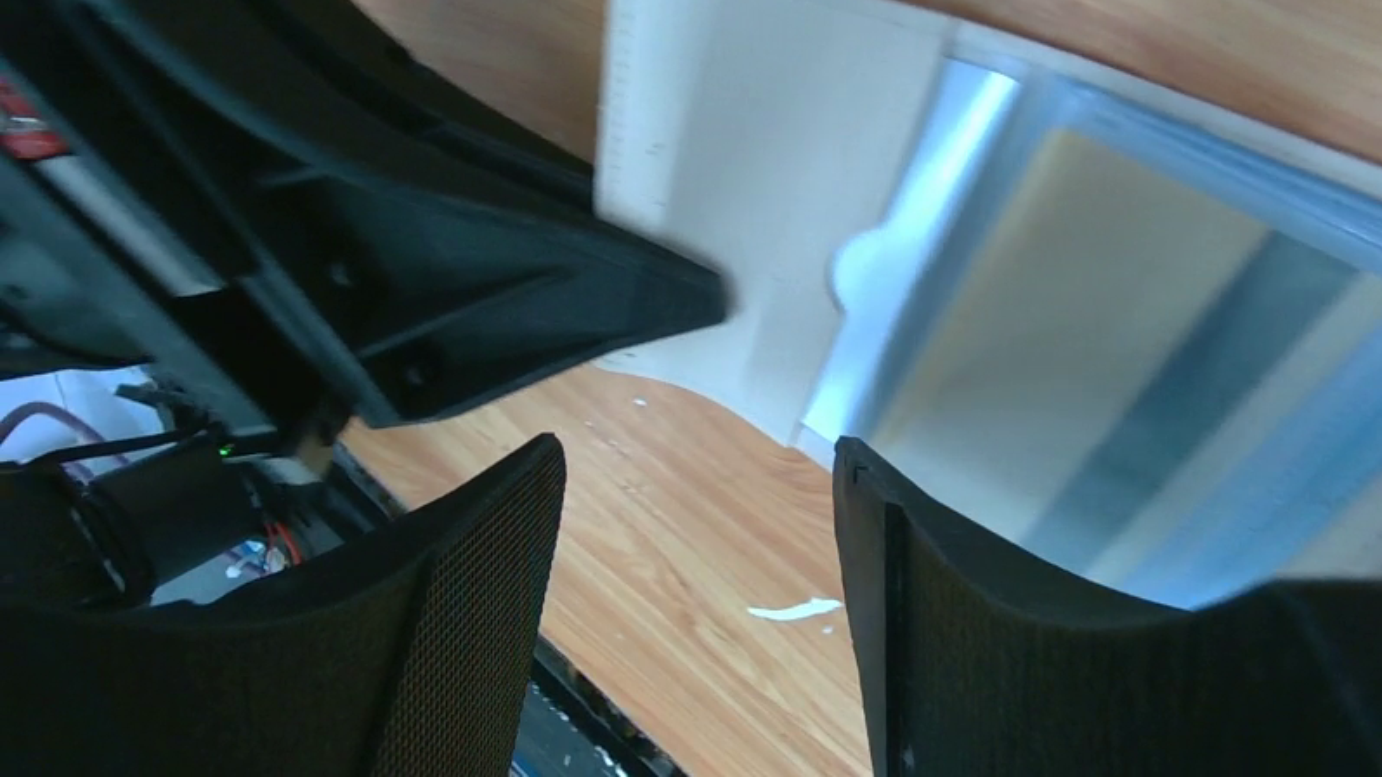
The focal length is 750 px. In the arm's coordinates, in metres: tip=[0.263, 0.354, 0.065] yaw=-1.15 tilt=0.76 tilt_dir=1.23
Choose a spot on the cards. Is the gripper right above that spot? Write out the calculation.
Cards: pixel (1110, 361)
Where the gripper would land: (797, 389)
Gap right in the image: about 0.065 m
Gap up in the image: about 0.021 m
Image right, in the arm's axes = (cos(yaw), sin(yaw)) = (cos(-1.15), sin(-1.15)) = (0.408, -0.913)
Image up, in the arm's axes = (-sin(yaw), cos(yaw)) = (0.913, 0.408)
Move = gap right * image right + gap up * image up = 0.065 * (0.408, -0.913) + 0.021 * (0.913, 0.408) = (0.046, -0.051) m
Target = tip + move = (0.263, 0.354) + (0.046, -0.051) = (0.309, 0.303) m
Length of the move = sqrt(0.046^2 + (-0.051)^2) = 0.069 m
Lined up (within 0.02 m)? 0.069 >= 0.02, so no
